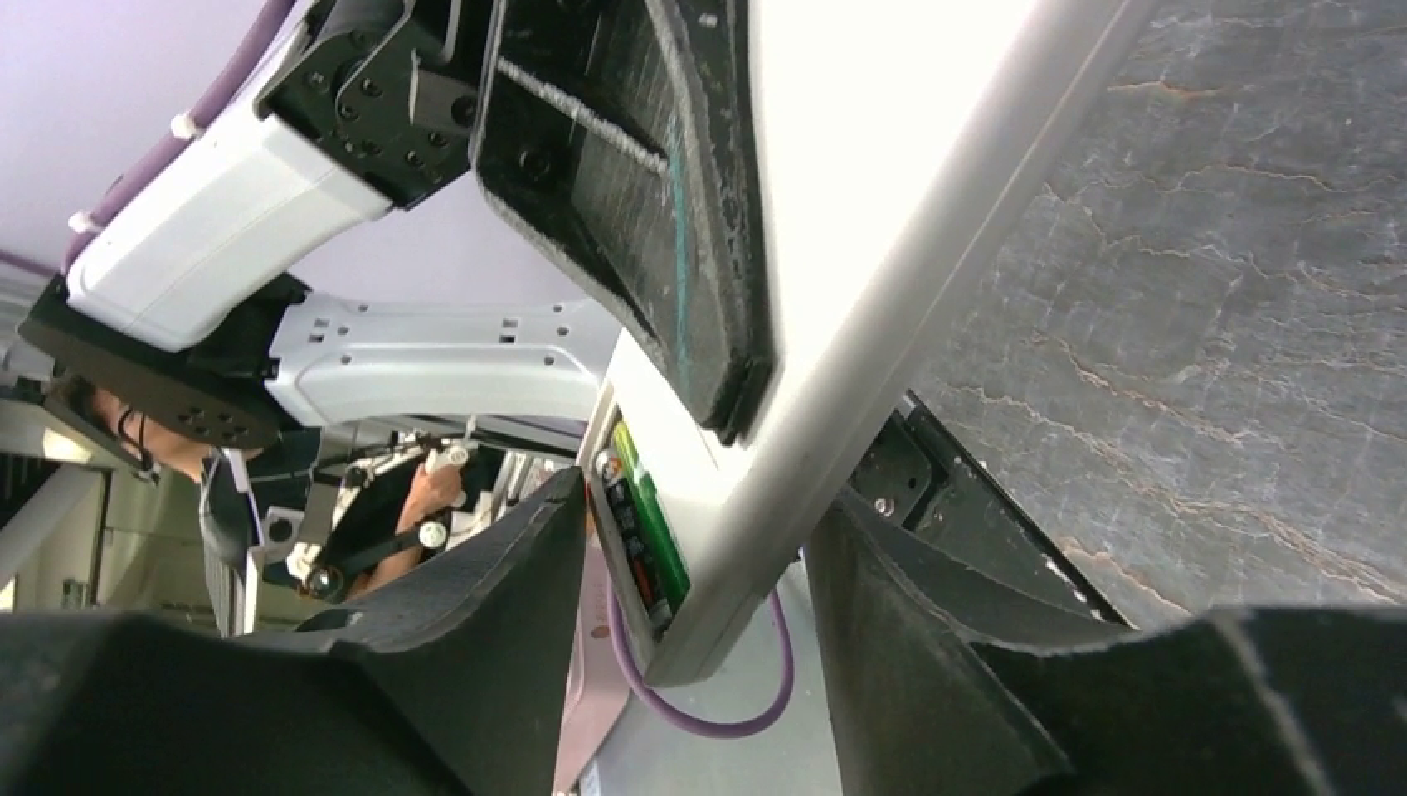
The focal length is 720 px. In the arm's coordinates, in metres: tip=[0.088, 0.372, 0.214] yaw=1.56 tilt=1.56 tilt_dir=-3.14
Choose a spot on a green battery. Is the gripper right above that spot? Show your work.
Green battery: at (642, 485)
Where the gripper would land: (693, 482)
Gap right in the image ≈ 0.013 m (as if seen from straight overhead; perspective puts the point's pixel left of the landing spot)
Gap up in the image ≈ -0.013 m
Image right, in the arm's axes = (cos(yaw), sin(yaw)) = (cos(1.56), sin(1.56)) = (0.011, 1.000)
Image up, in the arm's axes = (-sin(yaw), cos(yaw)) = (-1.000, 0.011)
Move = gap right · image right + gap up · image up = 0.013 · (0.011, 1.000) + (-0.013) · (-1.000, 0.011) = (0.013, 0.013) m
Goal = tip + move = (0.088, 0.372) + (0.013, 0.013) = (0.101, 0.385) m
Length of the move = √(0.013² + 0.013²) = 0.018 m
Lined up (within 0.02 m)? 0.018 < 0.02, so yes
